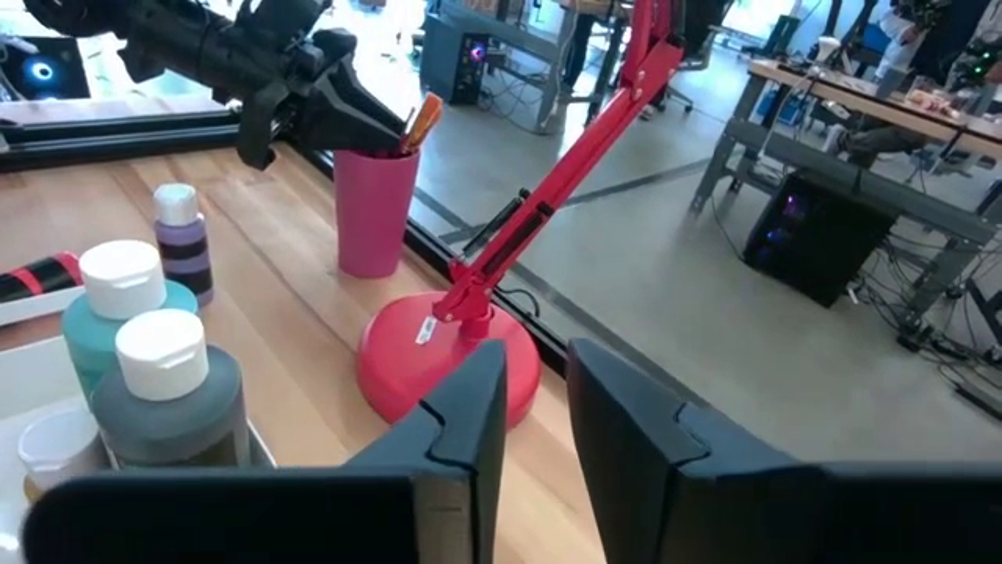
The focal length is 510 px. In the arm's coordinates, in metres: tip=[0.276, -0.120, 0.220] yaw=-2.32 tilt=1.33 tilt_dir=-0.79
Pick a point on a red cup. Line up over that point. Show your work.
Red cup: pixel (378, 207)
Where the gripper would land: below the picture
Gap right in the picture: about -0.094 m
Gap up in the picture: about 0.327 m
Picture right, in the arm's axes = (cos(yaw), sin(yaw)) = (cos(-2.32), sin(-2.32)) = (-0.681, -0.732)
Picture up, in the arm's axes = (-sin(yaw), cos(yaw)) = (0.732, -0.681)
Move = gap right * picture right + gap up * picture up = -0.094 * (-0.681, -0.732) + 0.327 * (0.732, -0.681) = (0.303, -0.154) m
Target = tip + move = (0.276, -0.120) + (0.303, -0.154) = (0.579, -0.274) m
Length of the move = sqrt(0.303^2 + (-0.154)^2) = 0.340 m
Already lined up (within 0.02 m)? 0.340 >= 0.02, so no
